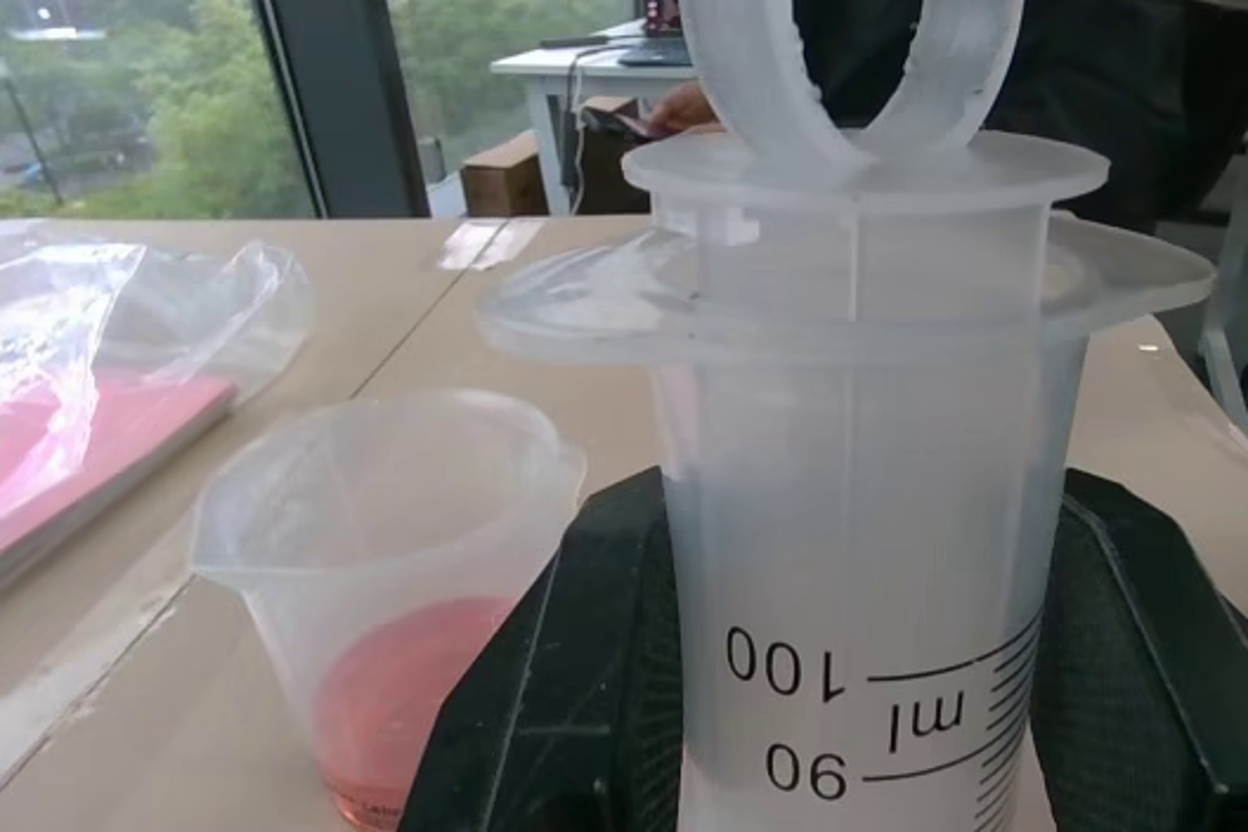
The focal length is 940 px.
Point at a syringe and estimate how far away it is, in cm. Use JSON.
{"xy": [856, 577], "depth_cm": 7.4}
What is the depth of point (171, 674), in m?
0.268
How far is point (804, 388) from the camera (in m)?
0.069
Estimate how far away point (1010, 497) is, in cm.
7.4
